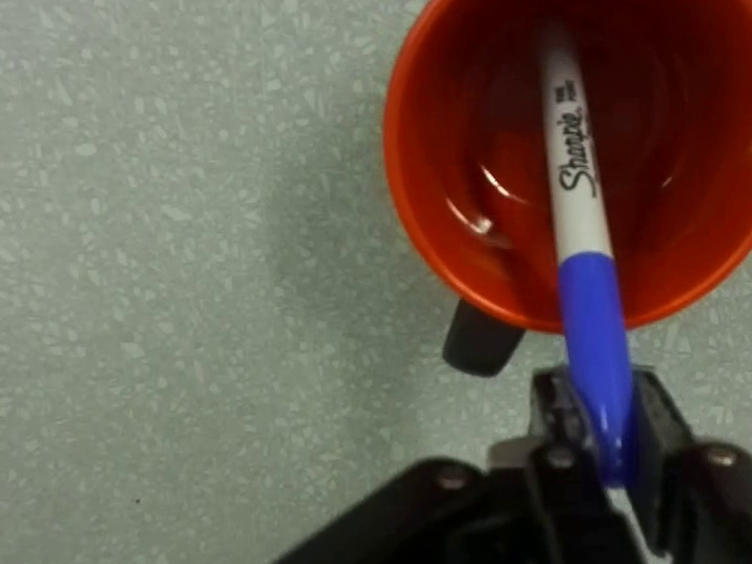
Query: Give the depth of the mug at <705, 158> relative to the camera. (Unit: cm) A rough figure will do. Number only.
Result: 20
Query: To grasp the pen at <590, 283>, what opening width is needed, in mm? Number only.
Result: 12
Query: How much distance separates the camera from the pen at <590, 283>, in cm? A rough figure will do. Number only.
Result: 17
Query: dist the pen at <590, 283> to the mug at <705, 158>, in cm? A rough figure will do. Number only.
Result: 5
